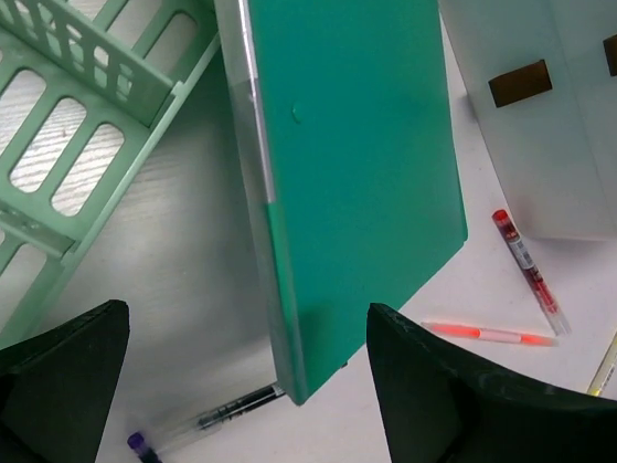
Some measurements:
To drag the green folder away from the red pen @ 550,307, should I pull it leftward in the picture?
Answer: Yes.
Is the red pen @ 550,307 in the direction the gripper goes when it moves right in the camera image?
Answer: Yes.
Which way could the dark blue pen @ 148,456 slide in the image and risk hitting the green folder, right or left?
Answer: Right.
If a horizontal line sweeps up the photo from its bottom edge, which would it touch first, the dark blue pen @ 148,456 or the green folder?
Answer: The dark blue pen.
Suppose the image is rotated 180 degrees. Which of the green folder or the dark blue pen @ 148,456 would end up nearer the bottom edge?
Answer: The green folder.
